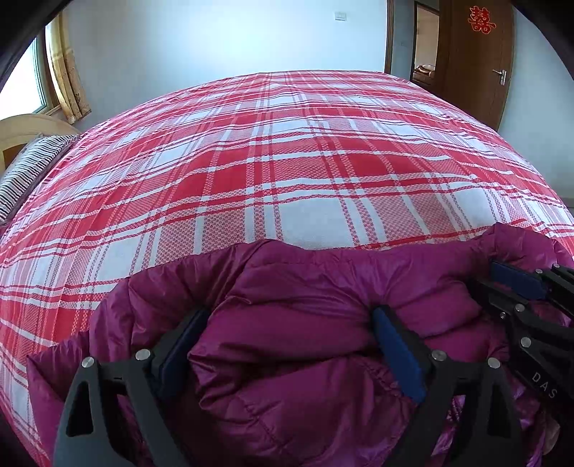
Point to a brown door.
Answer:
[477,61]

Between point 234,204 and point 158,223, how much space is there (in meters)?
0.07

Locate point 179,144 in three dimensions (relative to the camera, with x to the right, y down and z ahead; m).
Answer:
(-0.148, -0.138, 0.248)

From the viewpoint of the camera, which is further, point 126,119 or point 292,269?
point 126,119

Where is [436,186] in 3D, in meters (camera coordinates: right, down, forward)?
(0.134, -0.055, 0.163)

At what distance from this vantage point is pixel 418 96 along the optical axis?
1.369ft

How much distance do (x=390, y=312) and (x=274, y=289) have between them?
0.181 ft

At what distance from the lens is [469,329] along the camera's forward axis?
85mm

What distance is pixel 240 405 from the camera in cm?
6.5

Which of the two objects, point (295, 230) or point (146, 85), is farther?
point (146, 85)

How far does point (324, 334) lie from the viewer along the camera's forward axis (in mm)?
86

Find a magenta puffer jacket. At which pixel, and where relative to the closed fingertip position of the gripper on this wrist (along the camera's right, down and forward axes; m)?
(309,323), offset (0.008, -0.003, -0.043)

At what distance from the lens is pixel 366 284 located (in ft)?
0.33

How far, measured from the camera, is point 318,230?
0.14 metres

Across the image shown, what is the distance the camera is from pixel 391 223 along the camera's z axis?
137 millimetres

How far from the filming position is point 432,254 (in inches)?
4.17

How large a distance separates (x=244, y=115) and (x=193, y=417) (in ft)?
1.18

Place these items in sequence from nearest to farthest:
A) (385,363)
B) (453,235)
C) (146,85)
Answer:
(385,363) < (453,235) < (146,85)

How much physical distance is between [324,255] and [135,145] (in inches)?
15.15
